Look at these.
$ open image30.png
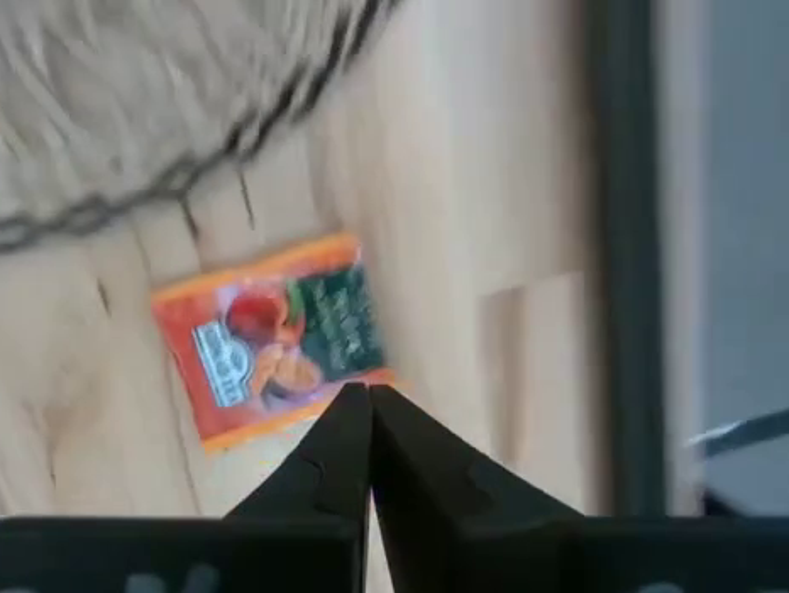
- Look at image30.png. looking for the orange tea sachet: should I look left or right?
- Left.
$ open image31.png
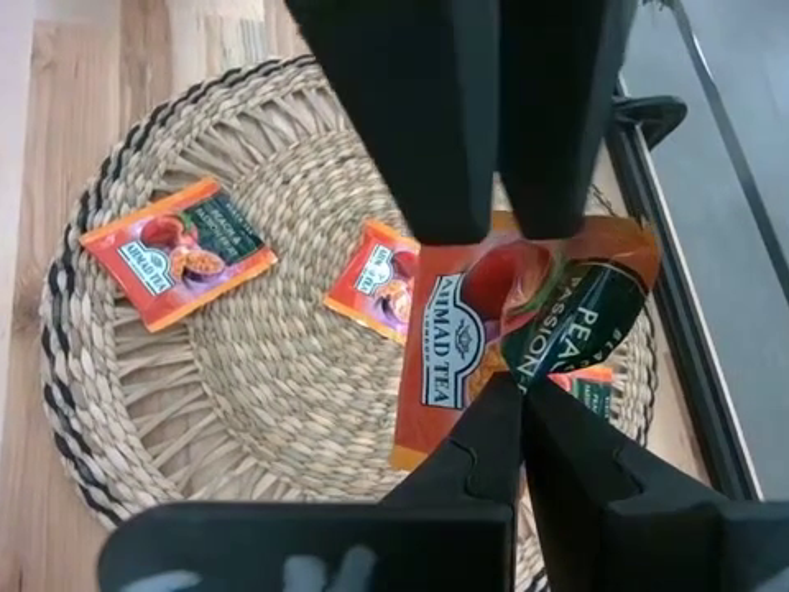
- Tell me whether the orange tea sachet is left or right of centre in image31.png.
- Left.
